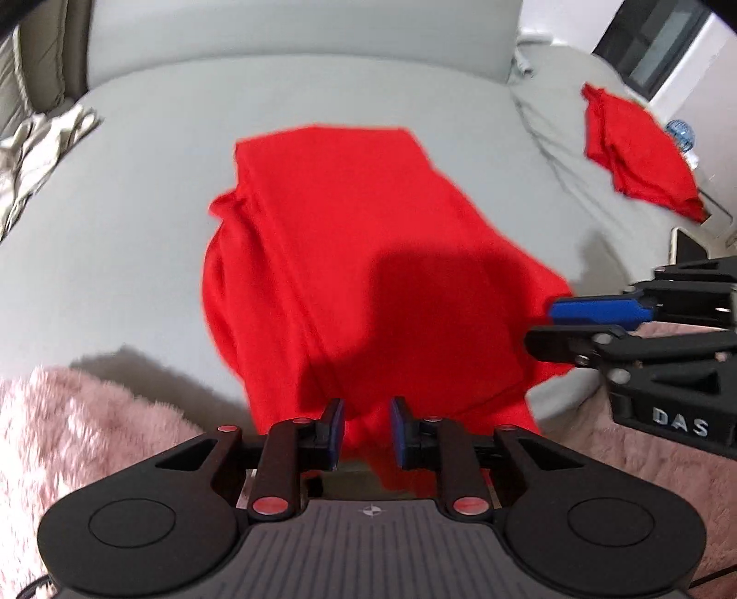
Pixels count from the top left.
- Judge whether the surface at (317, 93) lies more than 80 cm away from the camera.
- No.
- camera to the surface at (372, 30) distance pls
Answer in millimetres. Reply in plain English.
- The camera is separated from the surface at (372, 30) by 458 mm.
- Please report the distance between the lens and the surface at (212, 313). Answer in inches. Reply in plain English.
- Relative to the camera, the surface at (212, 313) sits at a depth of 7.5 in.
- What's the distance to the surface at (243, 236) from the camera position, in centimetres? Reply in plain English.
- The surface at (243, 236) appears at a camera distance of 18.8 cm.
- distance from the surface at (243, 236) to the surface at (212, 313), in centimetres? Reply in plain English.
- The straight-line distance between the surface at (243, 236) and the surface at (212, 313) is 5.0 cm.
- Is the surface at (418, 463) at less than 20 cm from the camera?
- Yes.
